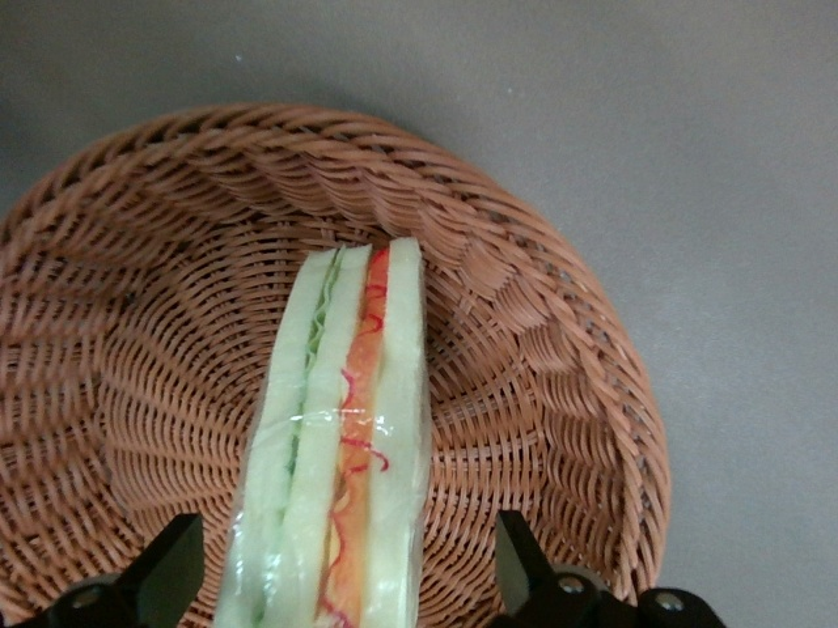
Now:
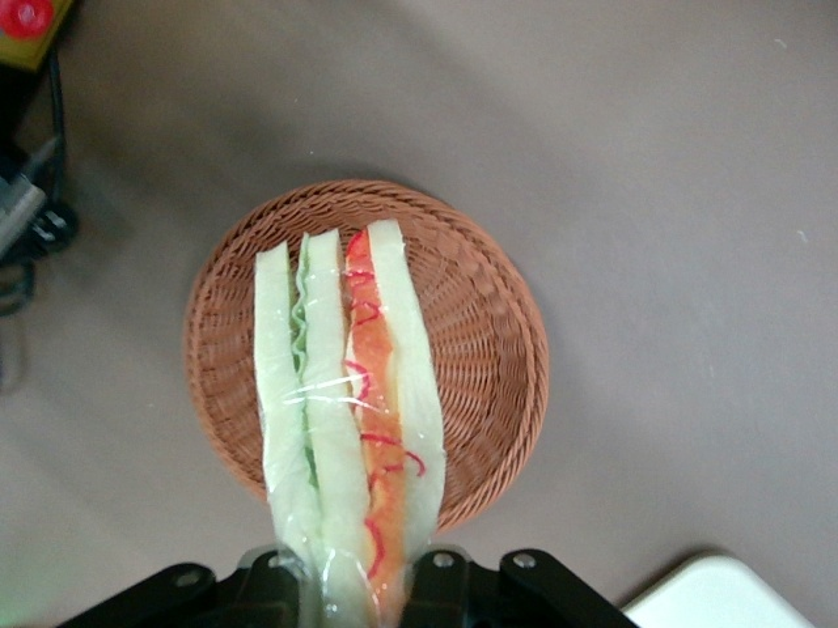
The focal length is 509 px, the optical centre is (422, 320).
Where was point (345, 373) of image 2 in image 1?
moved
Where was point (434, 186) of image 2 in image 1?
[465, 151]
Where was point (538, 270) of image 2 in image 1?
[639, 332]
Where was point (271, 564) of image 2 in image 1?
on the gripper
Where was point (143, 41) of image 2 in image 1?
out of view
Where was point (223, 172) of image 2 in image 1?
[66, 74]
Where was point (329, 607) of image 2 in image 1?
moved
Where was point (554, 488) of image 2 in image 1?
out of view
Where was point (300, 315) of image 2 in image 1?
moved
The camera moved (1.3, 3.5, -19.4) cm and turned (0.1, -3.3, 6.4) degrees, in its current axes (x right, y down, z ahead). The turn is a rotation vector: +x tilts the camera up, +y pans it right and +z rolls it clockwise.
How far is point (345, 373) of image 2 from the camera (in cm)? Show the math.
In image 1: it moved, so can't triangulate
Depth by eye ≈ 11.2 cm
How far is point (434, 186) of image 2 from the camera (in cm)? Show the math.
In image 1: (465, 151)
Lens distortion: small
Corrected for the turn = (465, 151) rotated by (-0.1, 3.3, -6.4) degrees = (475, 146)
Shift in x = 475 - 434 = 41 px
Pixels from centre = 475 - 422 = 53 px
Depth = (focal length · move right - pixels from centre · move ahead) / shift = (509 · 1.3 - 53 · (-19.4)) / 41 = (661.7 - (-1028.2)) / 41 = 1689.9 / 41 = 41.2 cm
